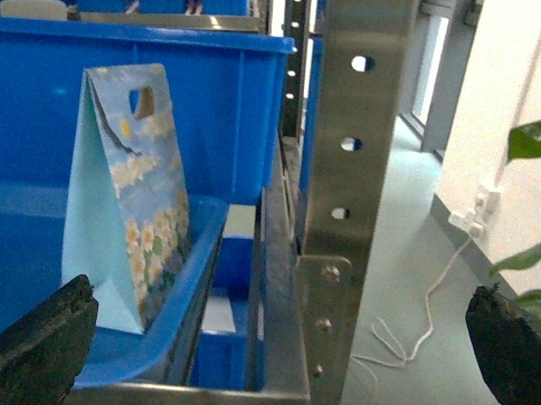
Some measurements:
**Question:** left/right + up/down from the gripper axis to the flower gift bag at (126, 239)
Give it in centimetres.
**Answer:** 7.4 centimetres to the left, 7.6 centimetres down

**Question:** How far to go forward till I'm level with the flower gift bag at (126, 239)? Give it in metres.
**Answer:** 0.123 metres

